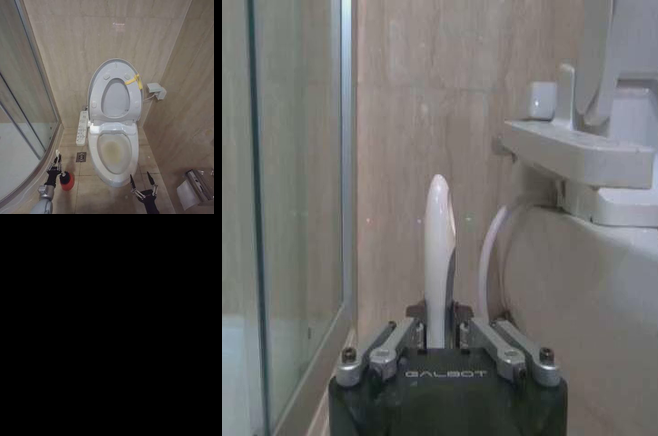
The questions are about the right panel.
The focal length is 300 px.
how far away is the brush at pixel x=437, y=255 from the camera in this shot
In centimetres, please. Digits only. 20.1
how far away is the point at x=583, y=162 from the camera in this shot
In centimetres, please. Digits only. 25.9
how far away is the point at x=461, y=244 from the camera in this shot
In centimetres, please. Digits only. 69.8
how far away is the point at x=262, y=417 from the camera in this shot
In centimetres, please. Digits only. 38.2
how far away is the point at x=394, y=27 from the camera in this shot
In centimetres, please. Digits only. 66.9
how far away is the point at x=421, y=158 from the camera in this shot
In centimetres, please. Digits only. 67.6
